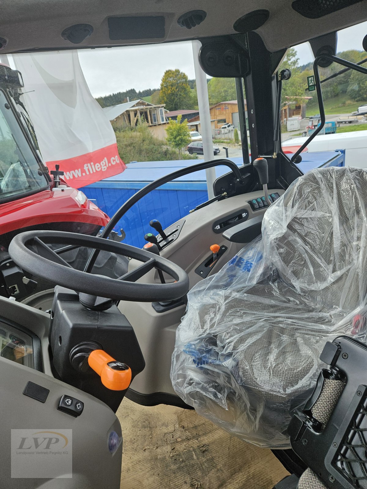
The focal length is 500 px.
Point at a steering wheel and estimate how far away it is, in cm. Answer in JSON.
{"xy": [92, 283], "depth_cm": 103.8}
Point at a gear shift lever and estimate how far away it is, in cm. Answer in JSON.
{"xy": [263, 176], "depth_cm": 178.4}
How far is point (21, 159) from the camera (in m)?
2.06
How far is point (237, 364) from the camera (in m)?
1.30
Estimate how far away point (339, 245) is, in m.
1.43
